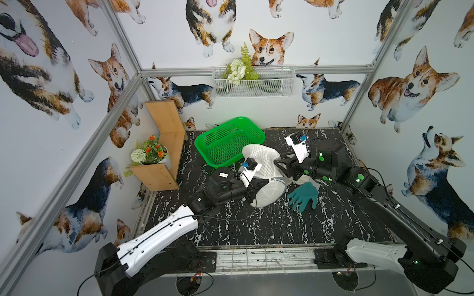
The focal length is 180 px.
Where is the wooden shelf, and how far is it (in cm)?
(156, 177), 85.3 cm
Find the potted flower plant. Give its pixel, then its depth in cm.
(152, 151), 84.0 cm
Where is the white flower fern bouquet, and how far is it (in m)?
(238, 70), 0.810 m
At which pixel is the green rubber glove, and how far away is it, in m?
(306, 191), 0.945 m
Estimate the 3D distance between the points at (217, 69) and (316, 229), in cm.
90.3
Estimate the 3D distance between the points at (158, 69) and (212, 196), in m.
0.764
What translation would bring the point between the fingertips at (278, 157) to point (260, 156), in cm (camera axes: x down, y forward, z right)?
-0.6, -1.1, -6.7
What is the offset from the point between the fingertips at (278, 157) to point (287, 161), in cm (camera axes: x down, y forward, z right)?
0.7, -8.9, 1.4
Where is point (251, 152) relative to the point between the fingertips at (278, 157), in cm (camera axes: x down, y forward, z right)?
-1.9, -1.1, -9.9
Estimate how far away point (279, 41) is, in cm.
86.7
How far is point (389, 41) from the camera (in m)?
0.837
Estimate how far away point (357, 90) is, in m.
1.060
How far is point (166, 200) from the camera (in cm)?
93.2
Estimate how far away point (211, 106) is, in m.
1.134
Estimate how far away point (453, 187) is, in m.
0.613
